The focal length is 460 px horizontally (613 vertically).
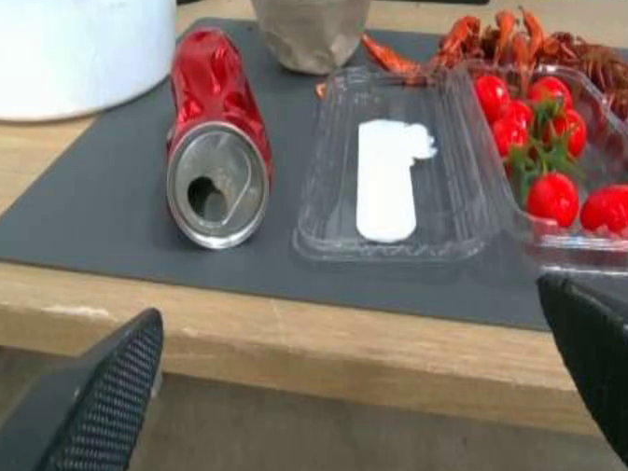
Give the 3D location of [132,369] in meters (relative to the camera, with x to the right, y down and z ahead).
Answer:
(-0.041, 0.023, 0.101)

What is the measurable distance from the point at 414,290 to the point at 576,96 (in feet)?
0.729

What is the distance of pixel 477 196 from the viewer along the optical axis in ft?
0.837

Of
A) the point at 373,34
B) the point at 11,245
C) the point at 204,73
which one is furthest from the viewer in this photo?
the point at 373,34

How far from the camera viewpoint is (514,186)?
29.0 cm

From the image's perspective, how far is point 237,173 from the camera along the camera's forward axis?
241 mm

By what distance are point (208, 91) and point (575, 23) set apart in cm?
52.9

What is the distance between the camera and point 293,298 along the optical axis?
8.93 inches

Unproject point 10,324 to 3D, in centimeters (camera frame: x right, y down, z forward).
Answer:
(-15.5, 3.4, 22.7)

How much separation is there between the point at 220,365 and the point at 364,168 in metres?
0.145

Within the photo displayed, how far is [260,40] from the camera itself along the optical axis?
0.514 meters

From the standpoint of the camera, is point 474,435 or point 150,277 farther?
point 474,435

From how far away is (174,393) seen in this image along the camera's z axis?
1.134 metres

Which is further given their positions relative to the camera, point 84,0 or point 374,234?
point 84,0

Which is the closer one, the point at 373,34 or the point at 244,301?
the point at 244,301

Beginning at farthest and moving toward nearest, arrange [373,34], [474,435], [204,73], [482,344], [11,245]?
[474,435] → [373,34] → [204,73] → [11,245] → [482,344]

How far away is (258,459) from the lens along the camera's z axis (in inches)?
40.04

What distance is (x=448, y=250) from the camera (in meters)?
0.229

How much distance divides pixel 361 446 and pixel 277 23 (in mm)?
841

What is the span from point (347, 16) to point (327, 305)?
0.237 m

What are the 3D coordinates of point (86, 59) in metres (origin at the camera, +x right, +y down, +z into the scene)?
(-0.173, -0.100, 0.346)

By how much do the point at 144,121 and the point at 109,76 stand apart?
0.038 m

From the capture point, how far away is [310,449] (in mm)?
1041
